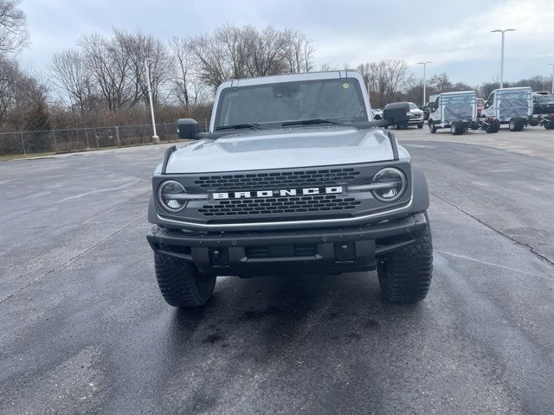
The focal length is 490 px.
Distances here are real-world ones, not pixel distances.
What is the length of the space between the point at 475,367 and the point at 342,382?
0.90 m

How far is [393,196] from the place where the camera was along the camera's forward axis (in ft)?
11.3

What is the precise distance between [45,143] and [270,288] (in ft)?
130

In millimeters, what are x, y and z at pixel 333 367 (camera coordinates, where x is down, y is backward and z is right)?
(1084, -3305, 385)

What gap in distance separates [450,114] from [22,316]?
89.9 feet

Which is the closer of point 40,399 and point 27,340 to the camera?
point 40,399

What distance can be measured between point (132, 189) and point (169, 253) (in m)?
10.1

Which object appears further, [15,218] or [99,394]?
[15,218]

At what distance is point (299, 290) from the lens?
4781 millimetres

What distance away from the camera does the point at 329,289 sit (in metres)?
4.78

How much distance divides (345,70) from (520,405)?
158 inches

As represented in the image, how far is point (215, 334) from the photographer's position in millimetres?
3939

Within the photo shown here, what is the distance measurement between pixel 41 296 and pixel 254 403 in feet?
10.6

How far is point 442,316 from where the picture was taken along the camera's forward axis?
4.00 meters

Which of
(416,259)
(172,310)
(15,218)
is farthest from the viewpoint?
(15,218)

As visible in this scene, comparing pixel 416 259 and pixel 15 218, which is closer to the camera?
pixel 416 259

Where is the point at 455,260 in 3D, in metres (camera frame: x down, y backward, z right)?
(0.60, -5.53, 2.03)

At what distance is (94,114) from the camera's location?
4541cm

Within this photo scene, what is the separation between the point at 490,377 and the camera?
10.1 feet

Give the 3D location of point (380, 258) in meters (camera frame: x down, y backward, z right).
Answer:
(0.38, -3.61, 0.77)

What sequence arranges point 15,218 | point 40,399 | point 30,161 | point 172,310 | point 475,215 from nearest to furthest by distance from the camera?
1. point 40,399
2. point 172,310
3. point 475,215
4. point 15,218
5. point 30,161

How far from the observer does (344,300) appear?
448 centimetres

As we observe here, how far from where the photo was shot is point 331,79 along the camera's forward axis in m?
5.48
